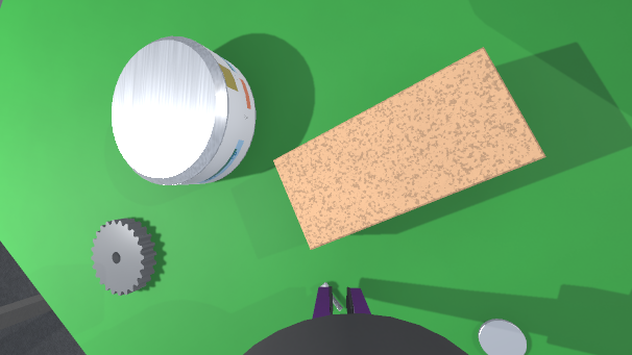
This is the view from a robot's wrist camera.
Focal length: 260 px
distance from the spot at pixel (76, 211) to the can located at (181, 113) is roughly 16.8 cm
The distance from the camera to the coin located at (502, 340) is 12.3 cm.
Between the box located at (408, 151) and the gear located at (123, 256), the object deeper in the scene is the gear.
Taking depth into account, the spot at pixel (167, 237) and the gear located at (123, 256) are 3.5 cm apart.
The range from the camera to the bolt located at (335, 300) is 14.8 cm.
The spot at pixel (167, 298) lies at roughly 19.5 cm from the camera.
